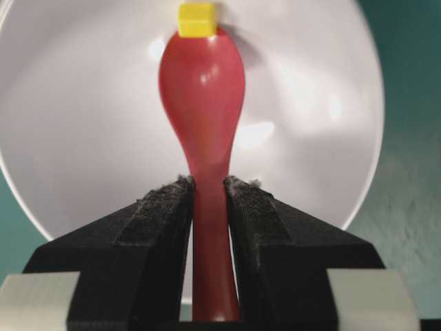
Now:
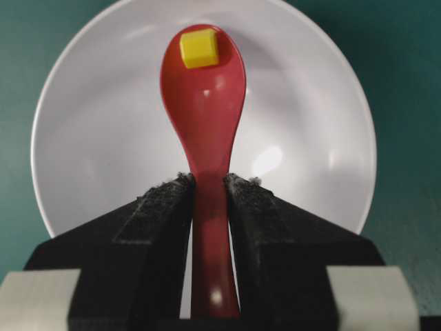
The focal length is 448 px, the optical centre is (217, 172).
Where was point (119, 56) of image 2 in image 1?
out of view
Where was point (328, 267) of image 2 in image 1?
on the gripper
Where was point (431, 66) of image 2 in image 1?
out of view
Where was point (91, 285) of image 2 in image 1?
on the gripper
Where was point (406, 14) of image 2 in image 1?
out of view
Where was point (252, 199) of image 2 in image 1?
on the gripper
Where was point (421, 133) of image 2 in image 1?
[431, 71]
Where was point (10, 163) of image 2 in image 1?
out of view
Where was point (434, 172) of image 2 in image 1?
out of view
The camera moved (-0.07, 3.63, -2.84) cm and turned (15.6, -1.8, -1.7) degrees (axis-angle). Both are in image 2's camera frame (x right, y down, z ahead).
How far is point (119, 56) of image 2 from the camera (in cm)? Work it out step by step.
In image 1: out of view, so can't triangulate
Depth ≈ 24.0 cm
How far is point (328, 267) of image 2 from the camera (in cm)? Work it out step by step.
In image 1: it moves with the camera, so can't triangulate
Depth ≈ 7.8 cm
